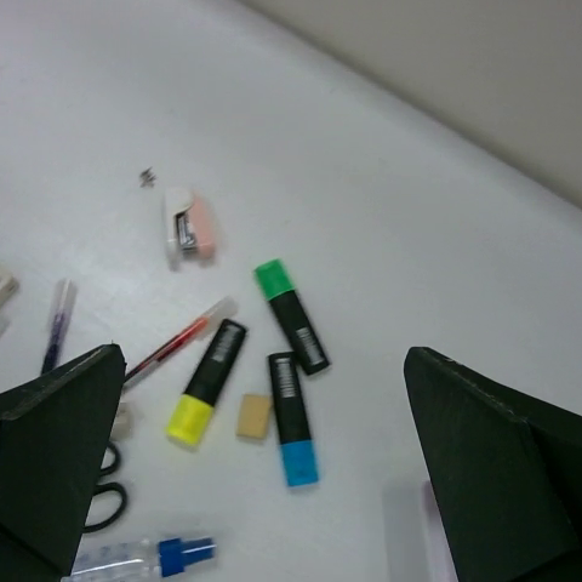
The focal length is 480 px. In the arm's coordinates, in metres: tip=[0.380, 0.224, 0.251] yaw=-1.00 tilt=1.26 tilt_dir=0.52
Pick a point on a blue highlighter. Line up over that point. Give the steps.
Blue highlighter: pixel (298, 460)
Where the gripper would land: (217, 436)
Error right in the image ≈ 0.062 m
Error up in the image ≈ -0.018 m
Image right, in the arm's axes = (cos(yaw), sin(yaw)) = (cos(-1.00), sin(-1.00)) = (0.540, -0.841)
Image up, in the arm's axes = (-sin(yaw), cos(yaw)) = (0.841, 0.540)
Move = error right × image right + error up × image up = 0.062 × (0.540, -0.841) + (-0.018) × (0.841, 0.540) = (0.018, -0.062) m
Target = tip + move = (0.380, 0.224) + (0.018, -0.062) = (0.398, 0.162) m
Distance to move = √(0.018² + (-0.062)²) = 0.065 m
Lined up before moving (within 0.02 m)? 0.065 ≥ 0.02, so no
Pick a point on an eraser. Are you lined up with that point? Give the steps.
Eraser: pixel (256, 406)
Where the gripper would land: (217, 436)
Error right in the image ≈ 0.029 m
Error up in the image ≈ 0.023 m
Image right, in the arm's axes = (cos(yaw), sin(yaw)) = (cos(-1.00), sin(-1.00)) = (0.540, -0.841)
Image up, in the arm's axes = (-sin(yaw), cos(yaw)) = (0.841, 0.540)
Move = error right × image right + error up × image up = 0.029 × (0.540, -0.841) + 0.023 × (0.841, 0.540) = (0.035, -0.012) m
Target = tip + move = (0.380, 0.224) + (0.035, -0.012) = (0.415, 0.212) m
Distance to move = √(0.035² + (-0.012)²) = 0.037 m
Lined up (within 0.02 m)? 0.037 ≥ 0.02, so no
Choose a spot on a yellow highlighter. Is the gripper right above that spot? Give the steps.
Yellow highlighter: pixel (188, 423)
Where the gripper would land: (217, 436)
Error right in the image ≈ -0.023 m
Error up in the image ≈ 0.008 m
Image right, in the arm's axes = (cos(yaw), sin(yaw)) = (cos(-1.00), sin(-1.00)) = (0.540, -0.841)
Image up, in the arm's axes = (-sin(yaw), cos(yaw)) = (0.841, 0.540)
Move = error right × image right + error up × image up = -0.023 × (0.540, -0.841) + 0.008 × (0.841, 0.540) = (-0.006, 0.024) m
Target = tip + move = (0.380, 0.224) + (-0.006, 0.024) = (0.374, 0.248) m
Distance to move = √((-0.006)² + 0.024²) = 0.025 m
Lined up (within 0.02 m)? 0.025 ≥ 0.02, so no
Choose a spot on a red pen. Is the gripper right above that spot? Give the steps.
Red pen: pixel (223, 309)
Where the gripper would land: (217, 436)
Error right in the image ≈ 0.002 m
Error up in the image ≈ 0.106 m
Image right, in the arm's axes = (cos(yaw), sin(yaw)) = (cos(-1.00), sin(-1.00)) = (0.540, -0.841)
Image up, in the arm's axes = (-sin(yaw), cos(yaw)) = (0.841, 0.540)
Move = error right × image right + error up × image up = 0.002 × (0.540, -0.841) + 0.106 × (0.841, 0.540) = (0.090, 0.056) m
Target = tip + move = (0.380, 0.224) + (0.090, 0.056) = (0.470, 0.280) m
Distance to move = √(0.090² + 0.056²) = 0.106 m
Lined up (within 0.02 m)? 0.106 ≥ 0.02, so no
